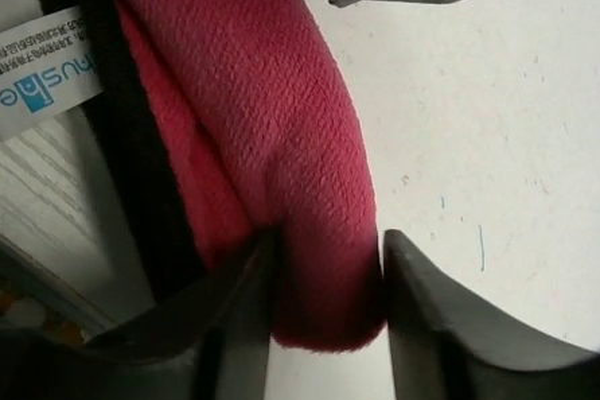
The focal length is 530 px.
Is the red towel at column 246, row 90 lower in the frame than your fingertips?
No.
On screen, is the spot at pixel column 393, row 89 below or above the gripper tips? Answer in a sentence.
In the photo, the spot at pixel column 393, row 89 is above the gripper tips.
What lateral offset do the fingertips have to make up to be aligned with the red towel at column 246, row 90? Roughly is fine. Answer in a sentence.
I need to move sideways to line up with the red towel at column 246, row 90, and the move is 2 cm left.
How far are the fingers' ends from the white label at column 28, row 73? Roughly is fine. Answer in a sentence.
The gap from the gripper tips to the white label at column 28, row 73 is around 9 cm.
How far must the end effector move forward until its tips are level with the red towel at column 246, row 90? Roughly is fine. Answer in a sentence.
The forward offset of the red towel at column 246, row 90 from the gripper's fingertips along the gripper's pointing direction is 1 cm.
